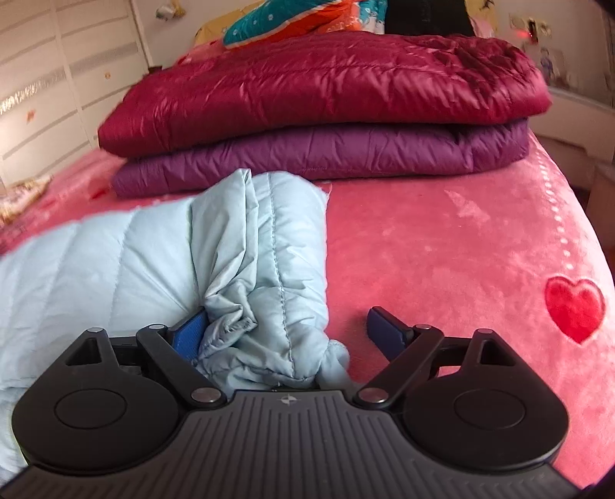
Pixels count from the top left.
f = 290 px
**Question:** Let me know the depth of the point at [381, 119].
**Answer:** The camera is 0.212 m from the point at [381, 119].

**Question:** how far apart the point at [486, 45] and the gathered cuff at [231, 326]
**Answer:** They're about 0.378 m apart.

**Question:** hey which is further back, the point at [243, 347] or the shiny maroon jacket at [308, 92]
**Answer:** The shiny maroon jacket at [308, 92].

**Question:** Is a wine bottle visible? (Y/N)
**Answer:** N.

